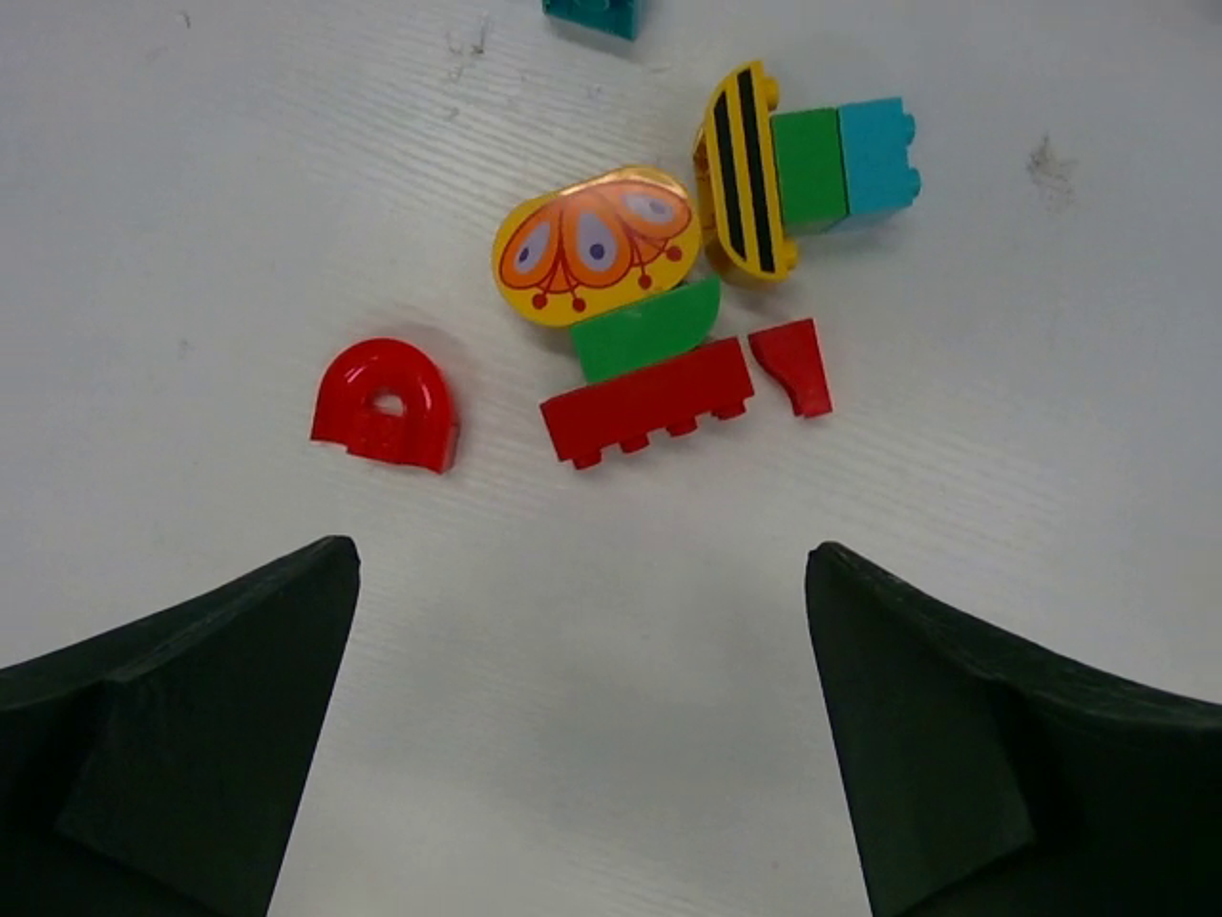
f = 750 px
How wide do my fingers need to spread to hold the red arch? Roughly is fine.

Something like 2 inches.

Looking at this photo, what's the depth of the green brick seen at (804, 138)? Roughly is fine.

The camera is 9 inches from the green brick seen at (804, 138).

